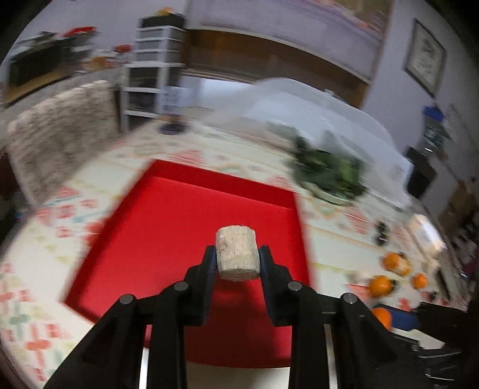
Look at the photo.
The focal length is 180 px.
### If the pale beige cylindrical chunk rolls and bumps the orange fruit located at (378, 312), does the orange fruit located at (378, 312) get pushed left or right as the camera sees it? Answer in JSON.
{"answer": "right"}

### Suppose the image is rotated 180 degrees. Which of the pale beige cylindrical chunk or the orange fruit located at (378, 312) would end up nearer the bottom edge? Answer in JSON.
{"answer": "the pale beige cylindrical chunk"}

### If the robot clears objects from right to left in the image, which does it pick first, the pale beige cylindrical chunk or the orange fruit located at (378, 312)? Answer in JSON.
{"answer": "the orange fruit"}

